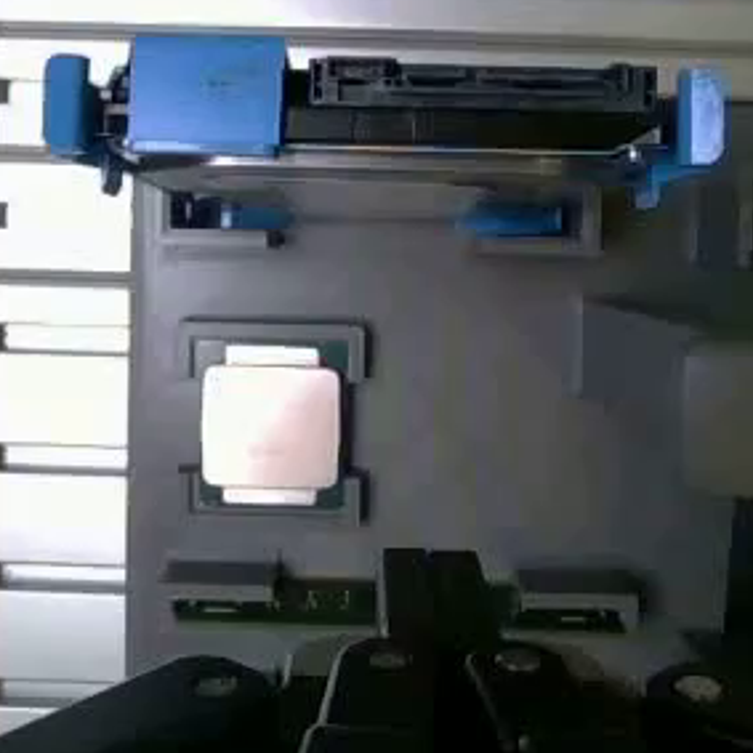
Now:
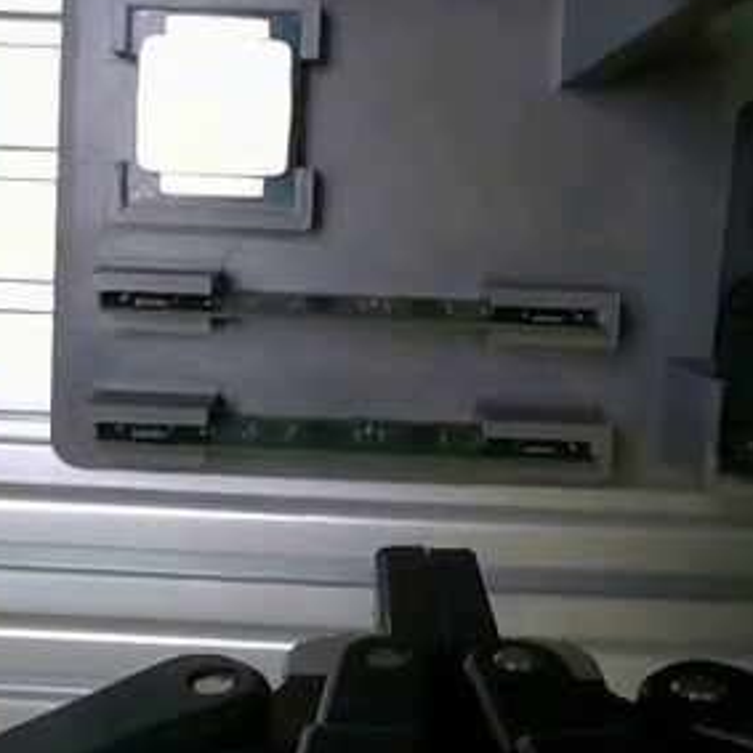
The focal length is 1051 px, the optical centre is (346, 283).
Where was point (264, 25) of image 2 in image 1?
[314, 352]
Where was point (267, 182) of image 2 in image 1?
[319, 492]
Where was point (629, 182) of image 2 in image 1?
[645, 477]
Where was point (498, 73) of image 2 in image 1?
[525, 381]
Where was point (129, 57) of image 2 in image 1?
[192, 380]
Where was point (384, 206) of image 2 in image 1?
[423, 502]
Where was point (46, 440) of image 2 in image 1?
hidden
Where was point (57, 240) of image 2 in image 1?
[128, 534]
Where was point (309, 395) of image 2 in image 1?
hidden
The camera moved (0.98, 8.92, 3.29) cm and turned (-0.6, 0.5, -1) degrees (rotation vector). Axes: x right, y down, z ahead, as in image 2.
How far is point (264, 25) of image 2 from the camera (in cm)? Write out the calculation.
Match in image 1: (314, 352)
Lens distortion: small
Without the rotation = (314, 352) rotated by (0.6, -0.5, 1) degrees = (304, 340)
Shift in y = 340 - 25 = 315 px
Pixels from centre = 340 - 283 = 57 px
Depth = (focal length * move down - pixels from centre * move ahead) / shift = (1051 * 8.92 - 57 * 3.29) / 315 = (9374.92 - 187.53) / 315 = 9187.39 / 315 = 29.2 cm
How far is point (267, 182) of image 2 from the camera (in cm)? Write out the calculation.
Match in image 1: (319, 492)
Lens distortion: small
Without the rotation = (319, 492) rotated by (0.6, -0.5, 1) degrees = (306, 480)
Shift in y = 480 - 182 = 298 px
Pixels from centre = 480 - 283 = 197 px
Depth = (focal length * move down - pixels from centre * move ahead) / shift = (1051 * 8.92 - 197 * 3.29) / 298 = (9374.92 - 648.13) / 298 = 8726.79 / 298 = 29.3 cm
